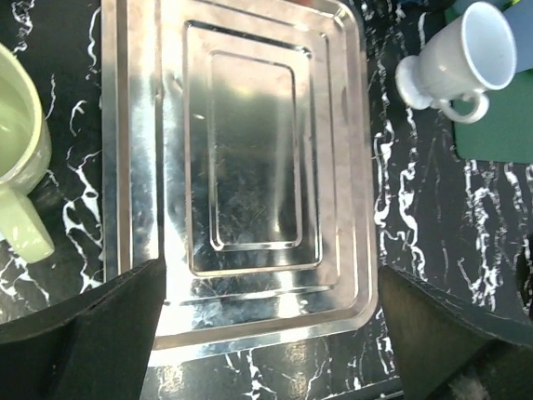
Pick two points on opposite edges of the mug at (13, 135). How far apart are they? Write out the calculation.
Physical size: about 9.9 cm
Edge pixels: (11, 54), (17, 253)
Size in the image = sqrt((17 - 11)^2 + (253 - 54)^2) = 199 px
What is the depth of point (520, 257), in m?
0.521
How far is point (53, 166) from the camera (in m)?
0.259
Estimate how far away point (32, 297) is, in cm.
24.9
